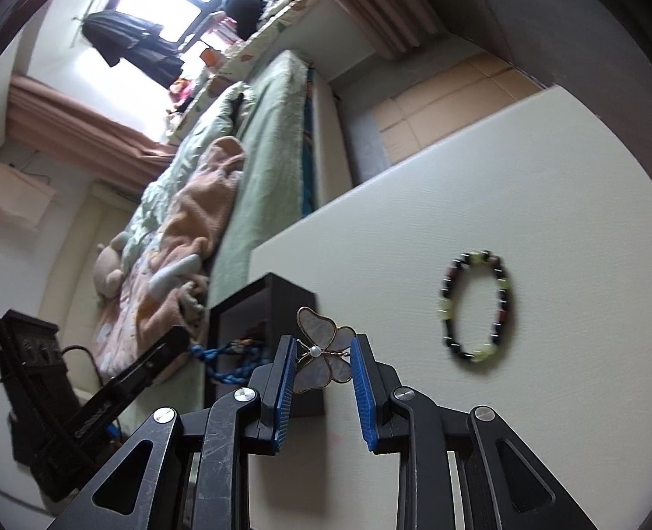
Input: The box @ (290, 298) is how far from pixel (310, 412)? Tell me briefly.
Output: Somewhere around 9.7 cm.
Input: The butterfly brooch @ (321, 355) nearer to the lens than the box @ (290, 298)?
Output: Yes
Input: Estimate the camera's range to pixel (325, 105). Tell me briefly.
Output: Depth: 105.2 cm.
Input: What depth does the camera see pixel (198, 348) at? Tell me briefly.
Output: Somewhere near 24.6 cm.
Input: dist the butterfly brooch @ (321, 355) to pixel (325, 105)? Tell me briefly.
Output: Close to 119.5 cm.
Input: In this picture, how far from the camera is pixel (127, 106)? Tell me briefly.
Output: 149.2 cm, roughly.
Input: distance from camera to pixel (363, 267)? Answer in a sentence.
Output: It's about 23.7 cm away.
Input: Depth of pixel (352, 121) from the viewer? Answer in a sentence.
Output: That's 123.0 cm.
